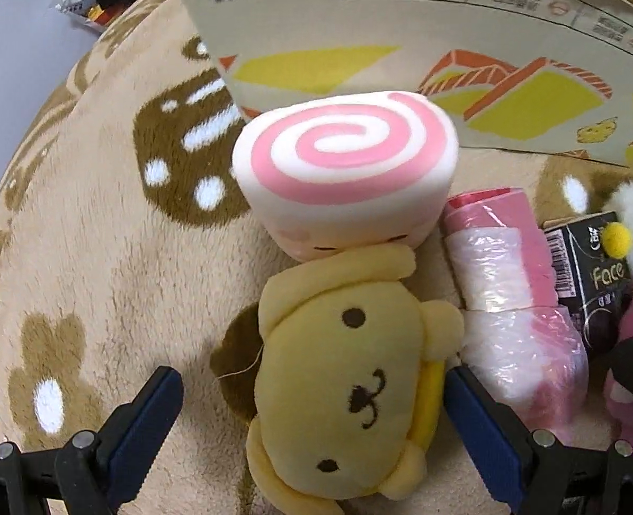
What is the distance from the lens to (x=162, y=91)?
7.20 inches

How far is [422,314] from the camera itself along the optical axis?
3.86 inches

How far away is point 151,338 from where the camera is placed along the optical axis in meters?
0.142

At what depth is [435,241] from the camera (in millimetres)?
139

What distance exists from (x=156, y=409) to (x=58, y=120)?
315mm

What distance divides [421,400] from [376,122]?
0.302 ft

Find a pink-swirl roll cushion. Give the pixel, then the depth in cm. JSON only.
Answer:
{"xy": [345, 165], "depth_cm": 9.7}

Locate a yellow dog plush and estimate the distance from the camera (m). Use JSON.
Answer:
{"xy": [348, 392], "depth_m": 0.086}

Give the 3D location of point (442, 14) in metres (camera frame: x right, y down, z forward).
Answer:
(0.038, -0.074, 0.073)

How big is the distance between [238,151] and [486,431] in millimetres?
118

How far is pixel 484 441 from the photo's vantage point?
7.2cm

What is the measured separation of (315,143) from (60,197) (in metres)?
0.195

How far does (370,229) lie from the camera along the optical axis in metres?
0.100

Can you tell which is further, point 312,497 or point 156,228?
point 156,228

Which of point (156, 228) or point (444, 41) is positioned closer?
point (444, 41)

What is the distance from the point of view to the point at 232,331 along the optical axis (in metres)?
0.111

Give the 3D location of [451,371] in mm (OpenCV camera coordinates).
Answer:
(47, 39, 101)

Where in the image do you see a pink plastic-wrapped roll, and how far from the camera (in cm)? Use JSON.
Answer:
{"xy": [509, 302], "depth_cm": 11.0}

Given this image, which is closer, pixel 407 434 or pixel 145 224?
pixel 407 434

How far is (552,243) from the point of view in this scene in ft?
0.381
